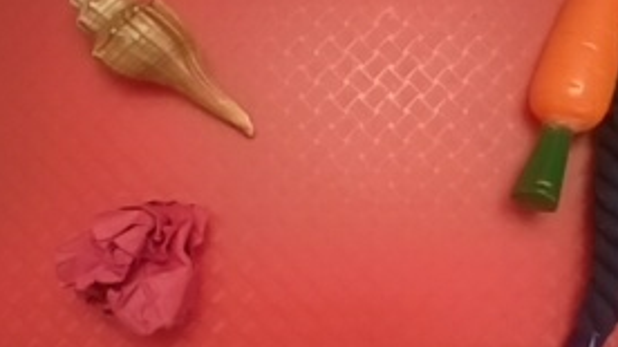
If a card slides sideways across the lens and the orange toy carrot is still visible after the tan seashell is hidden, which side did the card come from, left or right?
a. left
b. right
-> a.
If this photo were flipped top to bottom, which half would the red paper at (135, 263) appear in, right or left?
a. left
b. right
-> a.
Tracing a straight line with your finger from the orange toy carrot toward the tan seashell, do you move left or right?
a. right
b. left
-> b.
